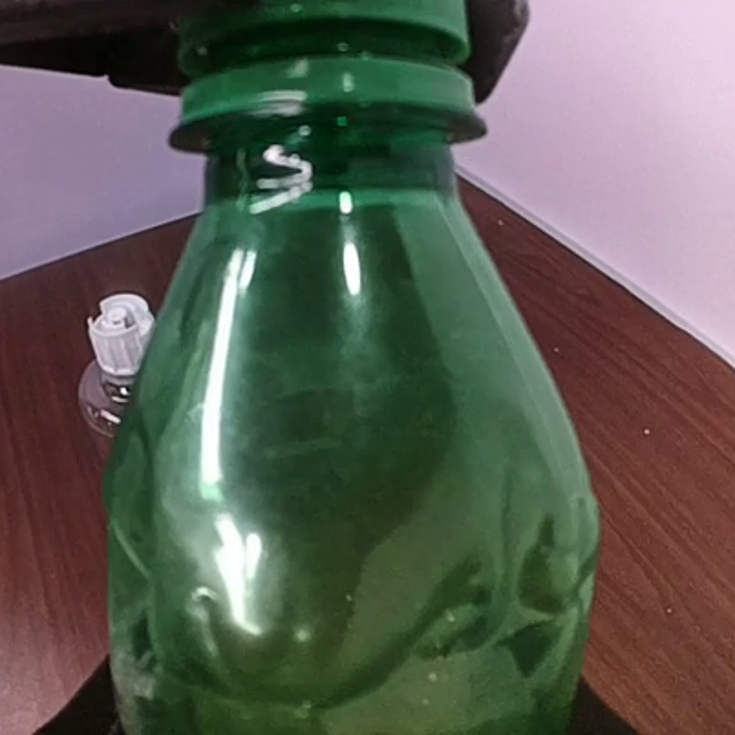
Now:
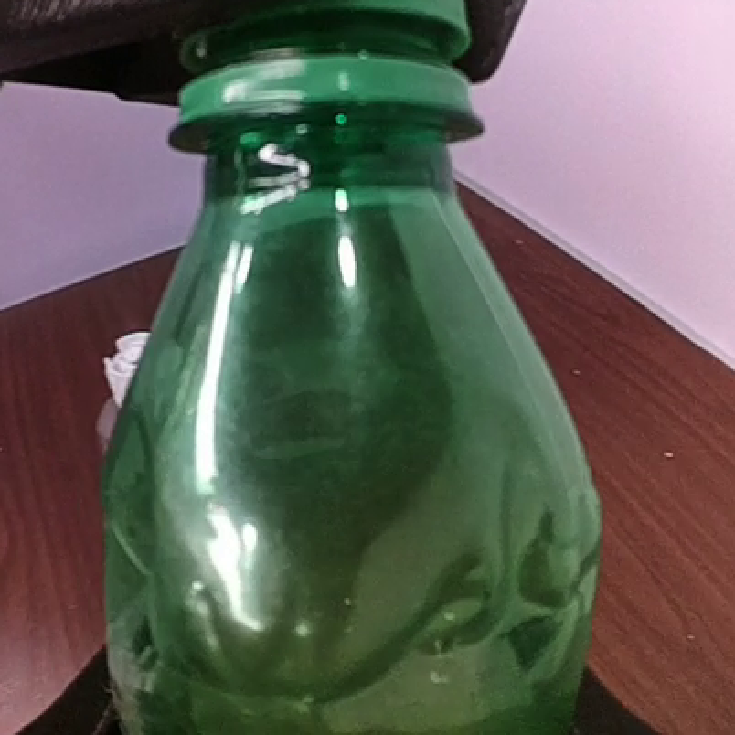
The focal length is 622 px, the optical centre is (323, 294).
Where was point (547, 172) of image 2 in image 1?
[530, 155]
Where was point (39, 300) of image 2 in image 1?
[23, 275]
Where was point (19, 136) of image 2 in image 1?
[6, 111]
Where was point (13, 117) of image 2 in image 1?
[1, 93]
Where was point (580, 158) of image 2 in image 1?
[563, 141]
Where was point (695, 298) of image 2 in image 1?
[675, 281]
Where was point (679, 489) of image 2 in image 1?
[658, 465]
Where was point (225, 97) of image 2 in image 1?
moved
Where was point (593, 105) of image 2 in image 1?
[576, 89]
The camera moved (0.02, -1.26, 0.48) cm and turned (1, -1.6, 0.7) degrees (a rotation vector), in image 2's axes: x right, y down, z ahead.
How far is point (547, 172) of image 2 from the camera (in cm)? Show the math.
Same point in image 1: (530, 155)
Lens distortion: too large to triangulate
Estimated depth ~ 67.3 cm
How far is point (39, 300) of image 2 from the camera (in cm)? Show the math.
Same point in image 1: (23, 275)
Lens distortion: too large to triangulate
Estimated depth ~ 63.3 cm
